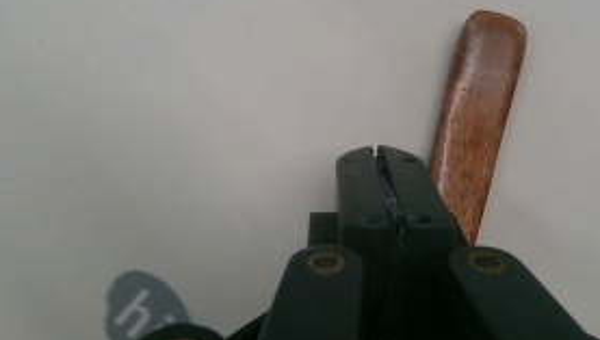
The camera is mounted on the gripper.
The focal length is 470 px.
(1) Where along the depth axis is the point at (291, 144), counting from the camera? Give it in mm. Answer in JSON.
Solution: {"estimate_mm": 122}
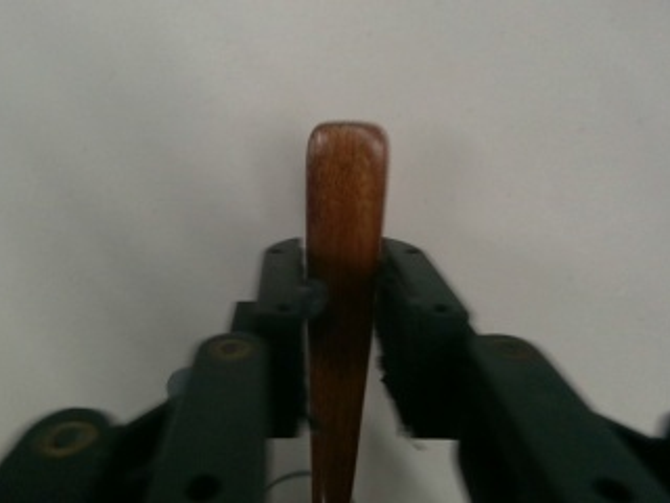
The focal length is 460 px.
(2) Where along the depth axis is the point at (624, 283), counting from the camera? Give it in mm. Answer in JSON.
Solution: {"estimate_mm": 125}
